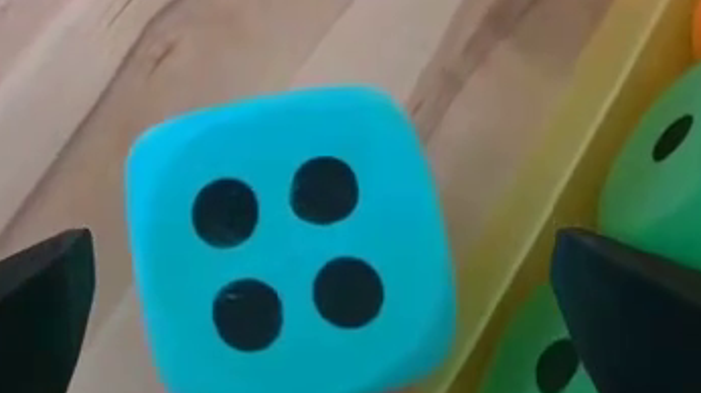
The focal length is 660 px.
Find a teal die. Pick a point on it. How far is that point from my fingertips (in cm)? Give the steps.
Where the fingertips would meet: at (328, 252), depth ~ 11.0 cm
Teal die: at (294, 280), depth ~ 16.2 cm
Ahead = object depth - fingertip depth = 16.2 - 11.0 = 5.2 cm
Right of the fingertips ~ -0.3 cm
Down from the fingertips ~ 1.6 cm
Distance = sqrt(ahead**2 + right**2 + down**2) = sqrt(5.2**2 + (-0.3)**2 + 1.6**2) = 5.4 cm
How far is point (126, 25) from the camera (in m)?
0.254
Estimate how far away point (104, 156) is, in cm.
24.7
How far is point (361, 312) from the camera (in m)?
0.161
